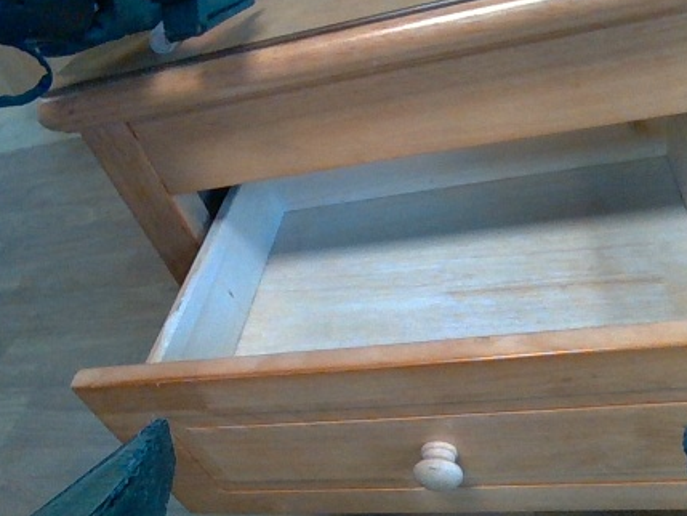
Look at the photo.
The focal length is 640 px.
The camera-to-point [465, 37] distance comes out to 0.34 m.
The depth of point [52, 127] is 0.43 m.
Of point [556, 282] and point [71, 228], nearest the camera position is point [556, 282].
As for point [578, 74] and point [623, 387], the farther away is point [578, 74].
